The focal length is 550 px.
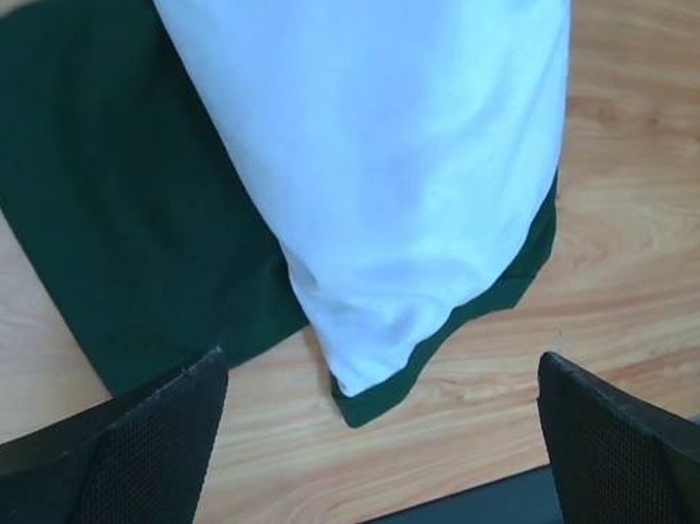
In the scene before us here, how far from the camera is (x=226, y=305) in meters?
0.283

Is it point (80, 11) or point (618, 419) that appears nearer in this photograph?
point (618, 419)

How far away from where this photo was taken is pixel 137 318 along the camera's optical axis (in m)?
0.268

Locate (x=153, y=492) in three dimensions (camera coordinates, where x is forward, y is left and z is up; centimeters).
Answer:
(10.3, 3.7, -4.4)

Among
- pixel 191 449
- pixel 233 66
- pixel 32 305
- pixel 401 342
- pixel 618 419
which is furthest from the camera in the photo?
pixel 401 342

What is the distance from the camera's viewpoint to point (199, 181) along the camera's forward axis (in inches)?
10.56

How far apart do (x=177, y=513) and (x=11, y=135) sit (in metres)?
0.190

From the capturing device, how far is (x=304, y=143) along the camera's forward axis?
243 millimetres

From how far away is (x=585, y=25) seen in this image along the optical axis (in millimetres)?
346

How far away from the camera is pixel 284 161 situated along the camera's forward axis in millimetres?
245

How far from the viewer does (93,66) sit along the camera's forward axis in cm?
23.5

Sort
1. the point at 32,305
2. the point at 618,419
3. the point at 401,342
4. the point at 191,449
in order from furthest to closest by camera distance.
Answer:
the point at 401,342
the point at 32,305
the point at 191,449
the point at 618,419

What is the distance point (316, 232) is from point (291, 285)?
0.047 m

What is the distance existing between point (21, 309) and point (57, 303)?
0.047 ft

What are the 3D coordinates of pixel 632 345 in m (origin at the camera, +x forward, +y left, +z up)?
(0.423, -0.230, -0.068)

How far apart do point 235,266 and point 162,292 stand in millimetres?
38

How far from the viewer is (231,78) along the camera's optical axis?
0.232 meters

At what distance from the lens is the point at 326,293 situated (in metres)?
0.271

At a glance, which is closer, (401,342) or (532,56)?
(532,56)

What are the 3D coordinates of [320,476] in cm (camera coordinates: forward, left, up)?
(32.7, 1.8, -13.1)

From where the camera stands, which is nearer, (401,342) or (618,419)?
(618,419)

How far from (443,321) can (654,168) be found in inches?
8.92

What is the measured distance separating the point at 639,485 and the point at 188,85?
243 mm
